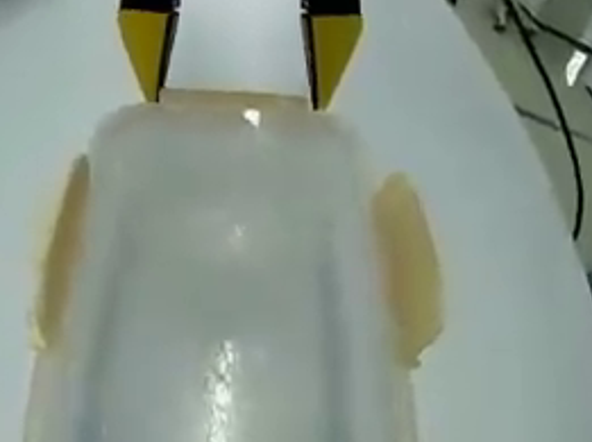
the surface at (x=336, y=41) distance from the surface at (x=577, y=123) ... 109in.
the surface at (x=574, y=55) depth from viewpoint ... 125in.
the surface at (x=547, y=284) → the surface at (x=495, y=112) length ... 7in.
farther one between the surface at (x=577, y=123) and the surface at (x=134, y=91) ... The surface at (x=577, y=123).
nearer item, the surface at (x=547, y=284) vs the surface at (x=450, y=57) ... The surface at (x=547, y=284).
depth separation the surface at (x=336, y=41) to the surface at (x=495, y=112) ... 8in.
